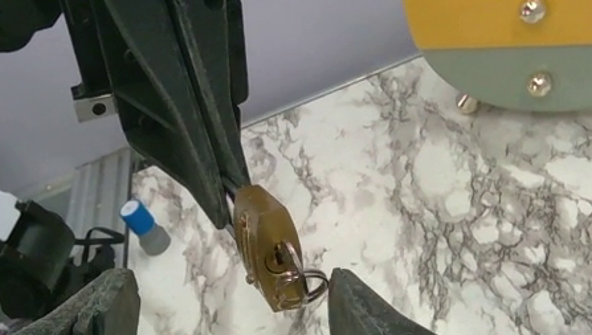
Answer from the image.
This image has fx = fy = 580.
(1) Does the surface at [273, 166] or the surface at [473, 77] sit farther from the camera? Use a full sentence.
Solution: As for the surface at [273, 166] and the surface at [473, 77], the farther away is the surface at [273, 166].
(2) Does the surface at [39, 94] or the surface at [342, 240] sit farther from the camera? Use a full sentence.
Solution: As for the surface at [39, 94] and the surface at [342, 240], the farther away is the surface at [39, 94].
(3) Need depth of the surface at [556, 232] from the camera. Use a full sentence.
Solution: The estimated depth of the surface at [556, 232] from the camera is 48.6 cm.
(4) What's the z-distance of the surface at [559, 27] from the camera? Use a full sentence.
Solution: The depth at the surface at [559, 27] is 49.3 cm.
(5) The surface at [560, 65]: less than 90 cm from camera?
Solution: yes
